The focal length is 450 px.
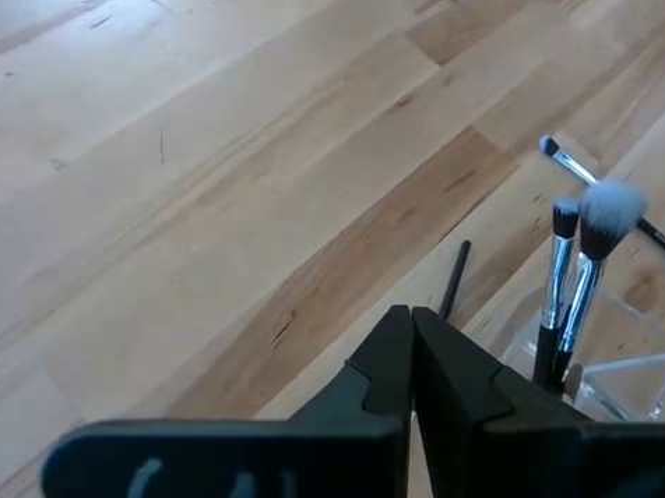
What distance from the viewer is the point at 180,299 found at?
250mm

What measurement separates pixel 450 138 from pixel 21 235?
0.254 metres

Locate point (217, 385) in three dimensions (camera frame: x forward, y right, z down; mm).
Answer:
(236, -58, 70)

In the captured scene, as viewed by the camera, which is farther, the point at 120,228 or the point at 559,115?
the point at 559,115

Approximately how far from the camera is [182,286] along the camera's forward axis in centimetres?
25.2

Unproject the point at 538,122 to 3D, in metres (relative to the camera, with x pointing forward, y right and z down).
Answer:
(0.300, 0.142, -0.088)

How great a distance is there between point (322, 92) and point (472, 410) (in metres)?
0.269

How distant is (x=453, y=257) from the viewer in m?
0.265

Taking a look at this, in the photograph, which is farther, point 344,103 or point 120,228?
point 344,103

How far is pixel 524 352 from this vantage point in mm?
248

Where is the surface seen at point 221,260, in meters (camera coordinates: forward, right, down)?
(0.258, -0.061, 0.006)

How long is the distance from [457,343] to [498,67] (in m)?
0.290

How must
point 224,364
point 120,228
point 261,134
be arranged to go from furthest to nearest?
point 261,134 > point 120,228 > point 224,364

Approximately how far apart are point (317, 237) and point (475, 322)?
0.339ft

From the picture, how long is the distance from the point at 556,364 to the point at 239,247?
0.571 feet

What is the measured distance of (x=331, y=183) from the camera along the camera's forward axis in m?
0.277

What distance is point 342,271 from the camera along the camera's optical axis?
0.850ft

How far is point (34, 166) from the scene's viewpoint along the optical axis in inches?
10.65

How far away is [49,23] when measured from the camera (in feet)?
0.994

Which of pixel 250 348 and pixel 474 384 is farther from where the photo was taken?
pixel 250 348

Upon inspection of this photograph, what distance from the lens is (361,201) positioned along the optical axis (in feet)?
0.898

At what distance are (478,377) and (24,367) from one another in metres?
0.244

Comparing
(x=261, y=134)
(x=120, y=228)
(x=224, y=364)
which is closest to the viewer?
(x=224, y=364)
